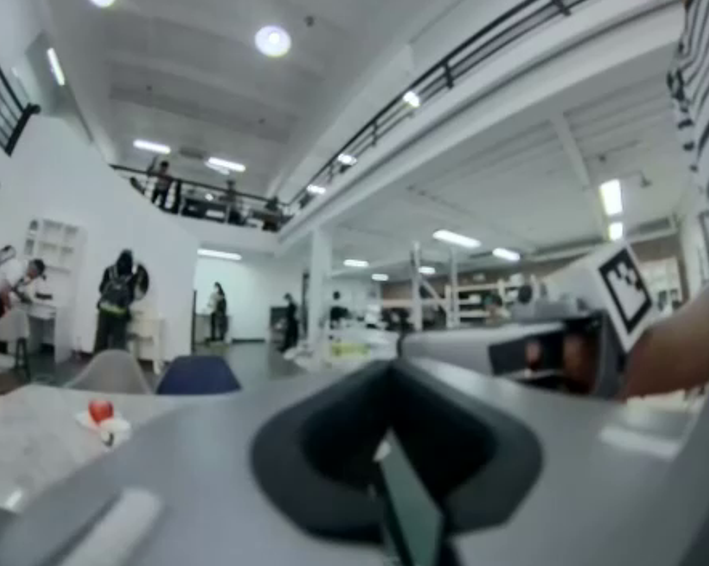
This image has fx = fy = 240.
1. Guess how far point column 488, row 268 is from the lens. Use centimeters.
672.0 cm.
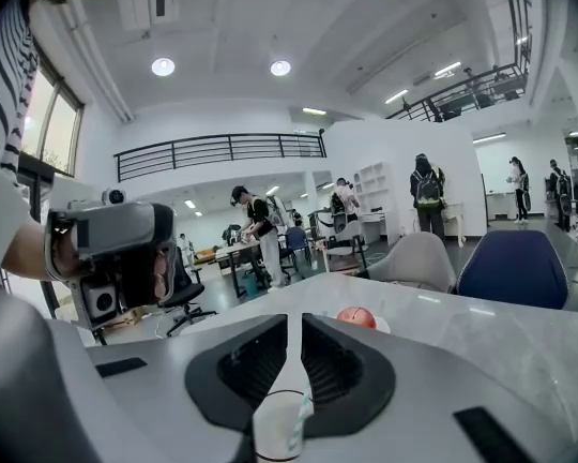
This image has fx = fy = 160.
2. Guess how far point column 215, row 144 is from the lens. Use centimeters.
378.9 cm.
